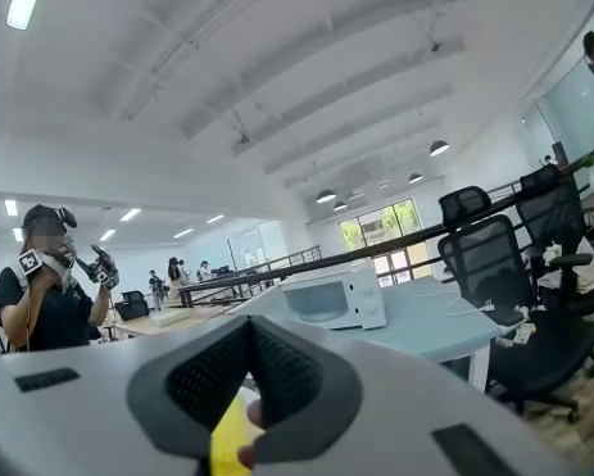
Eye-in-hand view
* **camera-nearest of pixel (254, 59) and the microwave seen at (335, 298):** the microwave seen at (335, 298)
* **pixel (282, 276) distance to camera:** 1.70 metres
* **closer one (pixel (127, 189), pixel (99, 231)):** pixel (127, 189)
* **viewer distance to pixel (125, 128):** 1.78 metres
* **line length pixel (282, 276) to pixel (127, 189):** 2.18 metres
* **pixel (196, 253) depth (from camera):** 5.02 metres
